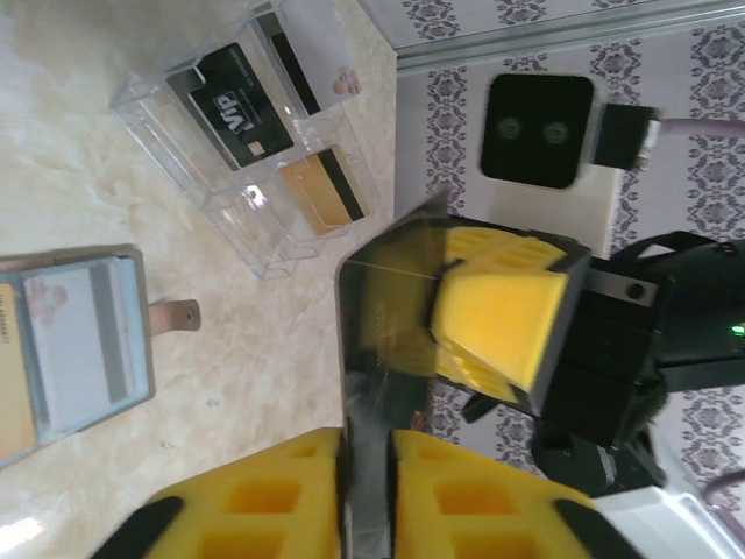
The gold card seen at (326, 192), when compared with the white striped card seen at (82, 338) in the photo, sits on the right.
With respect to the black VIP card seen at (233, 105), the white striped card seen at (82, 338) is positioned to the left in the frame.
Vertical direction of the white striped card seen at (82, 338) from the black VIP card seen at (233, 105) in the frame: down
